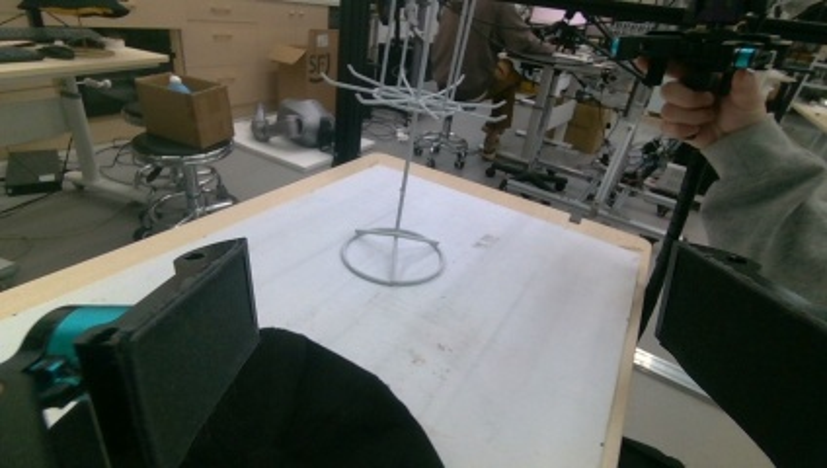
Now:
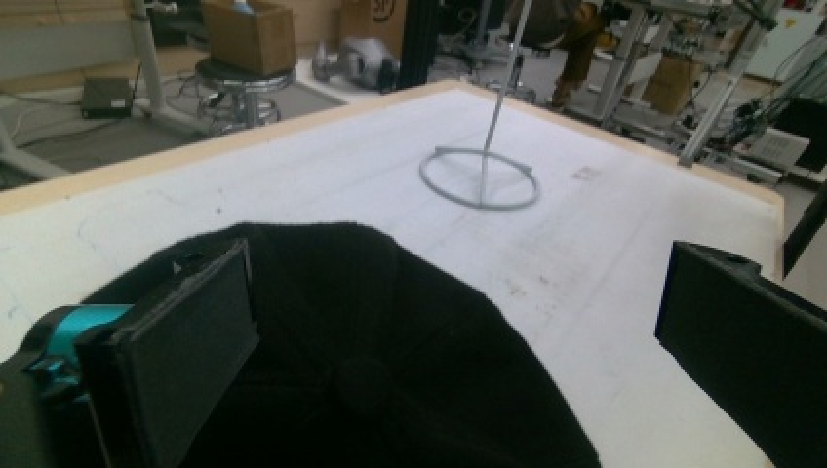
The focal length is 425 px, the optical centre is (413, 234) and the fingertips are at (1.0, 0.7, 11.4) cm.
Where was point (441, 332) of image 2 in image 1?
[336, 413]
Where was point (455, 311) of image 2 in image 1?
[348, 395]
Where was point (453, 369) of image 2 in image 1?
[344, 443]
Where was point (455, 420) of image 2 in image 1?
out of view
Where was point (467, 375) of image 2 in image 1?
[355, 446]
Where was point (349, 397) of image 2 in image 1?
out of view
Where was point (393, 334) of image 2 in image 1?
[295, 423]
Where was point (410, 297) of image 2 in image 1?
[312, 390]
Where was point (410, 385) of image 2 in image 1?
[308, 461]
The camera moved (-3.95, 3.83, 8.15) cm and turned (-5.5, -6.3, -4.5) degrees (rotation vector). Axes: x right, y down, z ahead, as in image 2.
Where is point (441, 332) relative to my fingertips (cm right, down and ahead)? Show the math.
In image 1: (336, 413)
Lens distortion: small
With the camera's turn undone = (336, 413) rotated by (5.5, 6.3, 4.5) degrees = (374, 360)
Disparity in x = 374 - 441 = -67 px
Pixels from centre = 374 - 413 = -39 px
Depth = (focal length * move right - pixels from centre * move ahead) / disparity = (425 * (-3.95) - (-39) * 8.15) / (-67) = (-1678.75 - (-317.85)) / (-67) = -1360.9 / (-67) = 20.3 cm
Right of the camera = (x - centre x) * depth / focal length = (441 - 413) * 20.3 / 425 = 1.3 cm
Down from the camera = (y - centre y) * depth / focal length = (332 - 234) * 20.3 / 425 = 4.7 cm
From the fingertips = (right, down, depth) - fingertips = (1.3, 4.7, 20.3) - (1.0, 0.7, 11.4) = (0.3, 4.0, 8.9) cm
Would closing now pinch that exact spot? no
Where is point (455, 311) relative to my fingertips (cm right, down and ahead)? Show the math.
In image 1: (348, 395)
Lens distortion: small
With the camera's turn undone = (348, 395) rotated by (5.5, 6.3, 4.5) degrees = (386, 345)
Disparity in x = 386 - 455 = -69 px
Pixels from centre = 386 - 413 = -27 px
Depth = (focal length * move right - pixels from centre * move ahead) / disparity = (425 * (-3.95) - (-27) * 8.15) / (-69) = (-1678.75 - (-220.05)) / (-69) = -1458.7 / (-69) = 21.1 cm
Right of the camera = (x - centre x) * depth / focal length = (455 - 413) * 21.1 / 425 = 2.1 cm
Down from the camera = (y - centre y) * depth / focal length = (311 - 234) * 21.1 / 425 = 3.8 cm
From the fingertips = (right, down, depth) - fingertips = (2.1, 3.8, 21.1) - (1.0, 0.7, 11.4) = (1.1, 3.1, 9.7) cm
Would closing now pinch that exact spot? no
